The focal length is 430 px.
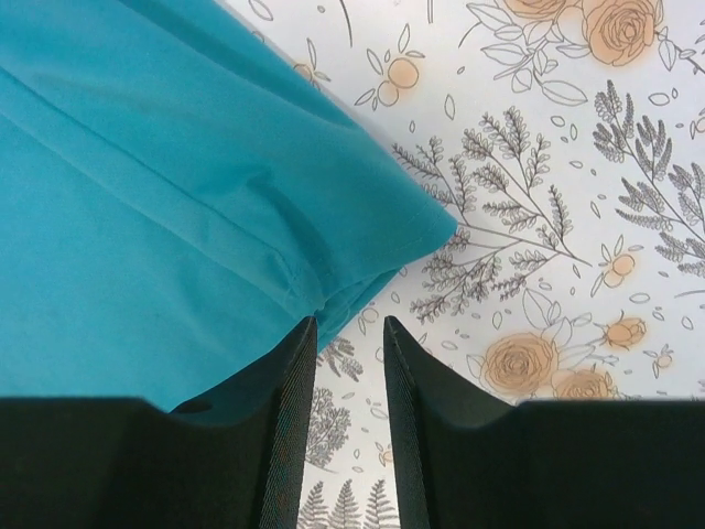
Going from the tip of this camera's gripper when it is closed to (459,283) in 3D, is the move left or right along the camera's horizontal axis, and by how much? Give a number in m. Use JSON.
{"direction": "right", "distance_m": 0.054}

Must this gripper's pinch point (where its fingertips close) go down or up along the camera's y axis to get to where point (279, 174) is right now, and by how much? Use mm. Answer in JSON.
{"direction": "up", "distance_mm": 59}

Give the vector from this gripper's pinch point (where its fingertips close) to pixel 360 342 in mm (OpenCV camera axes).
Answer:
(5, 19, 78)

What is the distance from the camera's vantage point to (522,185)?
7.69 inches

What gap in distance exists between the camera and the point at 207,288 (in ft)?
0.71

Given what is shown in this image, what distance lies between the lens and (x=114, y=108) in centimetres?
17.6

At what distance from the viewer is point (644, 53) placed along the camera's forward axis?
0.17 m

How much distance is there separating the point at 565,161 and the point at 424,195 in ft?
0.22

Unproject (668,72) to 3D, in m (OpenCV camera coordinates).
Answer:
(0.130, -0.082, 0.177)

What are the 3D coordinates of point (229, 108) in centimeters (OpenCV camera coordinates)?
(-4.9, -6.4, 17.2)

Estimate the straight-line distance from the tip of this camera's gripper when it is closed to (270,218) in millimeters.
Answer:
68

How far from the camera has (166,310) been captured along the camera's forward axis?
222 mm

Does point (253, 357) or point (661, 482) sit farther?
point (253, 357)

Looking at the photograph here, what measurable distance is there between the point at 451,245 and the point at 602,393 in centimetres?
12.4

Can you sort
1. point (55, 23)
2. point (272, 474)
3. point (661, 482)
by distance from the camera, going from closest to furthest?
point (661, 482) < point (272, 474) < point (55, 23)

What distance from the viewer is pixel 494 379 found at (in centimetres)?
23.4

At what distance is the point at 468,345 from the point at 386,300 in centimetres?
5.1

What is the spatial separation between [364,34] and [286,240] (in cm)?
9.1

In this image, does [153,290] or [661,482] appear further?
[153,290]

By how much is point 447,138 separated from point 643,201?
0.10 m

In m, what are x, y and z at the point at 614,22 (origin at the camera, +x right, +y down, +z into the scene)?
(0.104, -0.099, 0.171)

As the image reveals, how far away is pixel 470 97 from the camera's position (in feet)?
0.60

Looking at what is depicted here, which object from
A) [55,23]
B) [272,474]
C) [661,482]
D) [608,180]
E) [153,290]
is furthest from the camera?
[153,290]

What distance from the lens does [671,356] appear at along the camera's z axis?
0.23m

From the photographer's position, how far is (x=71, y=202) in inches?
7.97

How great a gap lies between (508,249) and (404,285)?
52 mm

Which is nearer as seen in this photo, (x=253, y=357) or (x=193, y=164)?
(x=193, y=164)
